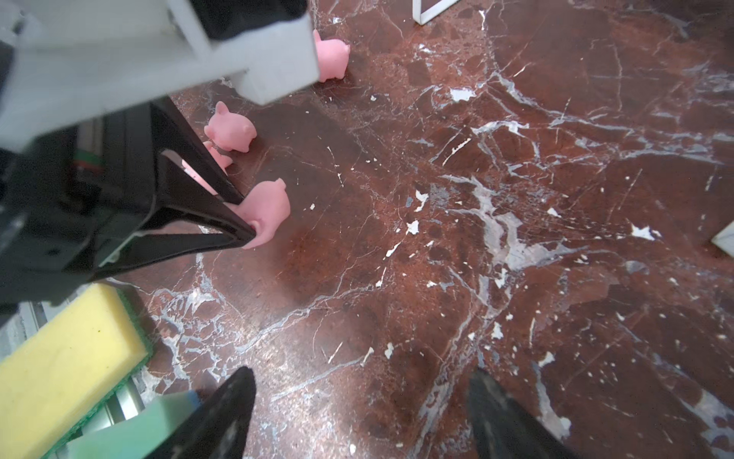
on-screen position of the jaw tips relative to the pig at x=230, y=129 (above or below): below
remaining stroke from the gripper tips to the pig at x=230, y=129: 18cm
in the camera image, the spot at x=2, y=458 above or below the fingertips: below
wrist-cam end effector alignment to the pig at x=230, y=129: 11cm to the left / 6cm up
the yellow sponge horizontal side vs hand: left
